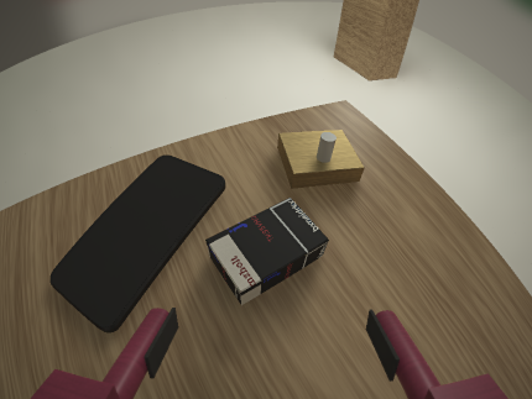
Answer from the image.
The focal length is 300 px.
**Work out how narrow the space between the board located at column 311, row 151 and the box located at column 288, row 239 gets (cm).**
2.9 centimetres

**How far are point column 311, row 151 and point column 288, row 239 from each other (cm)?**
9.6 centimetres

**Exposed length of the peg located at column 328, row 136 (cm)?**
2.3 centimetres

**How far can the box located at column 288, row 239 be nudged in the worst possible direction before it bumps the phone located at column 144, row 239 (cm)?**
2.2 centimetres

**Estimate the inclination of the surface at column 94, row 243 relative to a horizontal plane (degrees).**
0 deg

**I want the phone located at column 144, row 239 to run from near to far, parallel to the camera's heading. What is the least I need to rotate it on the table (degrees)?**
24 deg

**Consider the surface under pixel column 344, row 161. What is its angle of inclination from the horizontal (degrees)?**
0 deg

